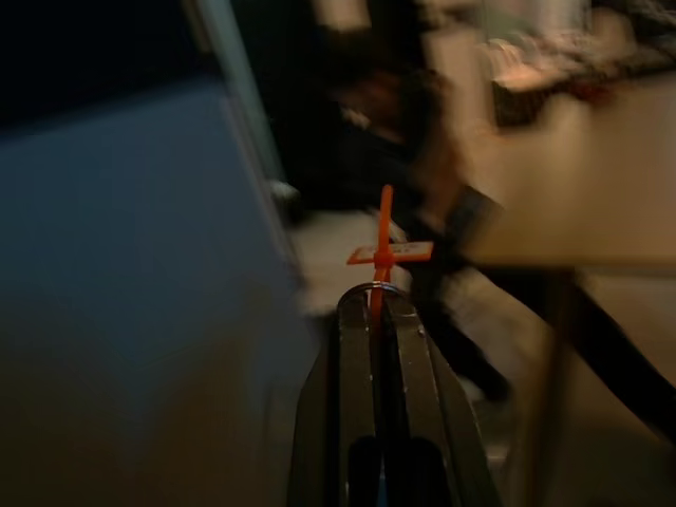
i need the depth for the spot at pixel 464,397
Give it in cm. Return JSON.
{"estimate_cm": 7.5}

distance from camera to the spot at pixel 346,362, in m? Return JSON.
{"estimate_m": 0.076}

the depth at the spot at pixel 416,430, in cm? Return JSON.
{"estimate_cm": 6.6}

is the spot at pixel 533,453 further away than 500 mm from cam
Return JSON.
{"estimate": true}

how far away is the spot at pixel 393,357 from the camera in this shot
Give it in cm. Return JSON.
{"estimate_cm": 7.9}

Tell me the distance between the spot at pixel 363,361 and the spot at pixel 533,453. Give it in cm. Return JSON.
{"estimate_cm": 89.2}

